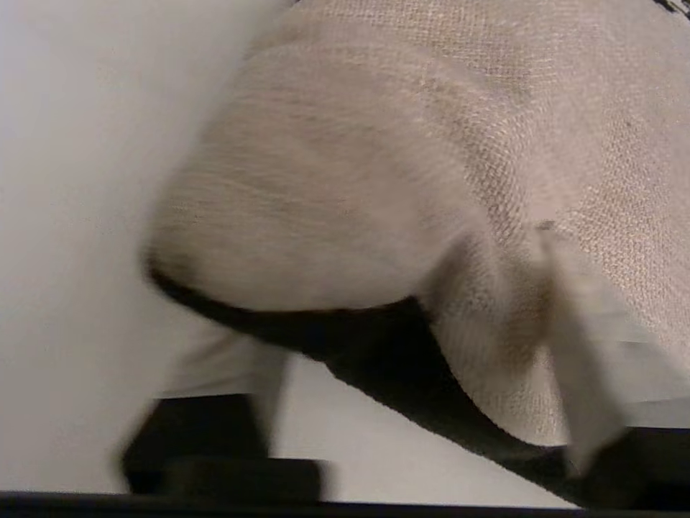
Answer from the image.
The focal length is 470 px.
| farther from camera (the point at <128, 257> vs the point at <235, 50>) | point at <235, 50> |
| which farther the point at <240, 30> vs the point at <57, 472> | point at <240, 30> |
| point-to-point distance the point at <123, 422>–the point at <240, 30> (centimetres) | 19.6 |
